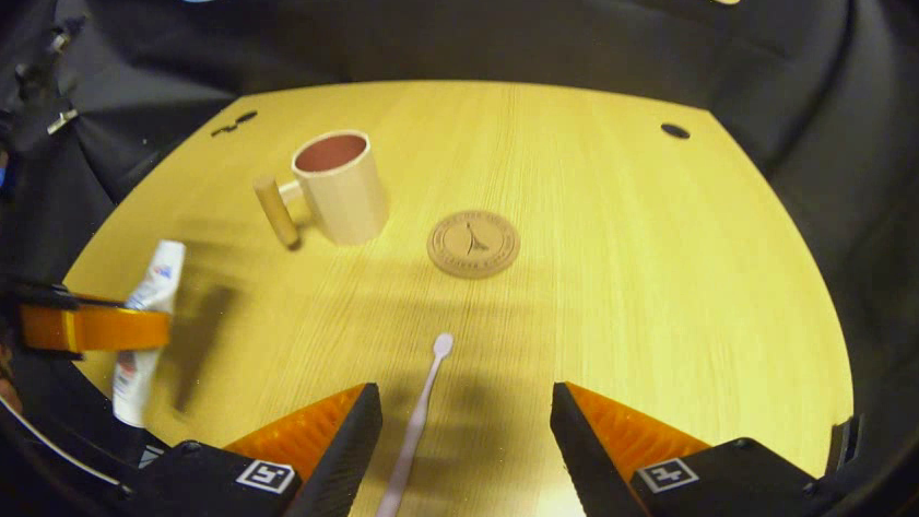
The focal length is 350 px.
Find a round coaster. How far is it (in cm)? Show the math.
Location: (472, 243)
Endpoints: (427, 244), (519, 244)
Size in the image = 519 - 427 = 92 px
Actual size ≈ 9.0 cm
Distance = focal length · actual size / size in the image = 350 · 9.0 / 92 = 34.2 cm
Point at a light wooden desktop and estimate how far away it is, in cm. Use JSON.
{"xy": [627, 273], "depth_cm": 30.0}
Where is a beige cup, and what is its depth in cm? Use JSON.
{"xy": [340, 187], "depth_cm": 29.7}
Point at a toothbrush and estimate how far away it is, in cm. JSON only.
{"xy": [415, 426], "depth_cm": 21.7}
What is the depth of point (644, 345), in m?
0.25
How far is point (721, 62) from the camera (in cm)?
42.5
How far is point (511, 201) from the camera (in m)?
0.38
